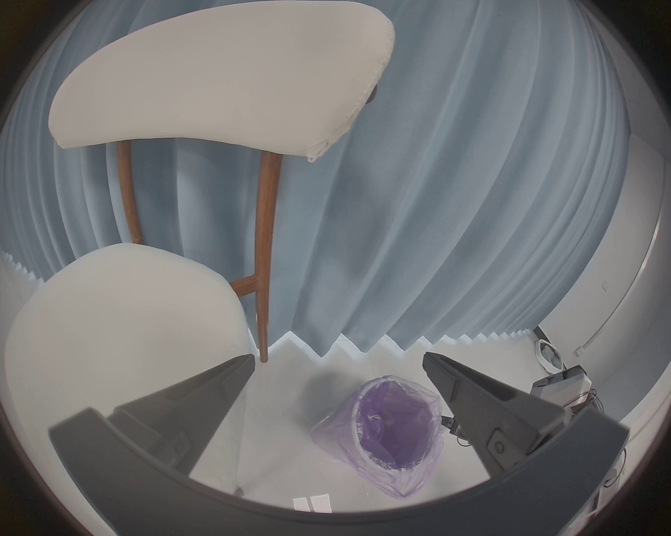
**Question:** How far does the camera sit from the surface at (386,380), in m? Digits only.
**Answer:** 0.383

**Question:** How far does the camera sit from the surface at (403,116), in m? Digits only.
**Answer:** 0.226

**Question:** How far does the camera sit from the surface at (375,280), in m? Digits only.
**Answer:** 0.518

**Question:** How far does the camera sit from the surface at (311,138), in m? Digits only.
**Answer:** 0.104

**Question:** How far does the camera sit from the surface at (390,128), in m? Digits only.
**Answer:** 0.245

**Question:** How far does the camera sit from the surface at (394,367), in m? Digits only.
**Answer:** 0.669

